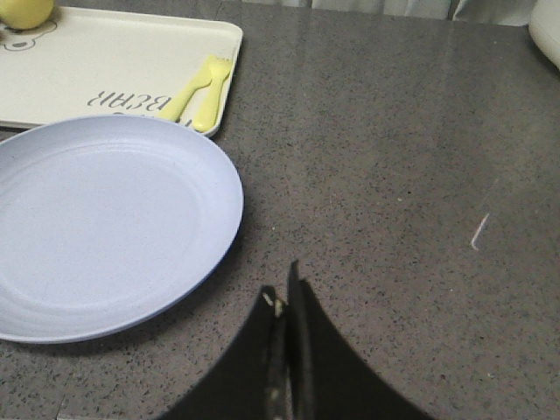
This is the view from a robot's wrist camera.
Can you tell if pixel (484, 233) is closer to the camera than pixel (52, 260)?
no
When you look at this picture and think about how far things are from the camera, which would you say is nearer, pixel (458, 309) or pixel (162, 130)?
pixel (458, 309)
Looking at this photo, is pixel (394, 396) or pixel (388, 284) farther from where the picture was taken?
pixel (388, 284)
